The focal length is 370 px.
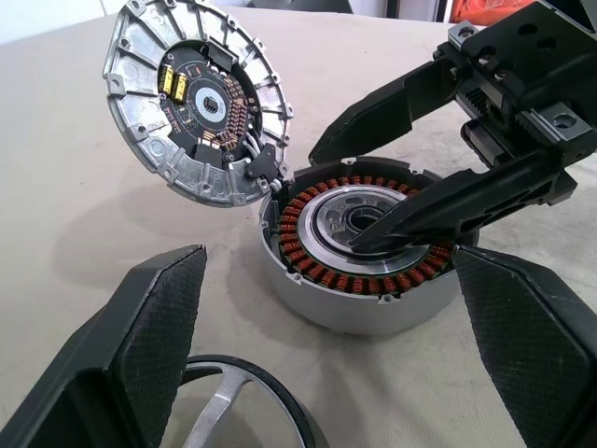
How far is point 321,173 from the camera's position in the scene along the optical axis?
0.188 meters

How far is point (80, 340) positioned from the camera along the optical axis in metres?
0.060

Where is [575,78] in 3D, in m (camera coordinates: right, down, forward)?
(0.087, -0.047, 0.116)

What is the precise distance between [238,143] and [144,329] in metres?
0.119

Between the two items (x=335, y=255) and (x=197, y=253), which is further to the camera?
(x=335, y=255)

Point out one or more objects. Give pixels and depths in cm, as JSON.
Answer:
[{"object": "rotor", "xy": [242, 411], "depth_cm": 13.1}]

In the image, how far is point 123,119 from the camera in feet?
0.411

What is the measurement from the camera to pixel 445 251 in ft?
0.489

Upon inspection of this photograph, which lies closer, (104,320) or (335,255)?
(104,320)

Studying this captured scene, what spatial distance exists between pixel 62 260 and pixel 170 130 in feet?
0.356

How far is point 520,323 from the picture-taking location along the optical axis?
0.236ft

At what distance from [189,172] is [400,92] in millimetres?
95

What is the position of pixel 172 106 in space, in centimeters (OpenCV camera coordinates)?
(-5.0, -4.7, 14.7)

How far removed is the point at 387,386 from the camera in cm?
13.7

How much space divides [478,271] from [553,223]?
142 millimetres

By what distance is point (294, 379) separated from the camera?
0.462 ft

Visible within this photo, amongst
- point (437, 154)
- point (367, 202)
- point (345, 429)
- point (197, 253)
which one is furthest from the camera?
point (437, 154)

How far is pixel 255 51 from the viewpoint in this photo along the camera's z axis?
182mm
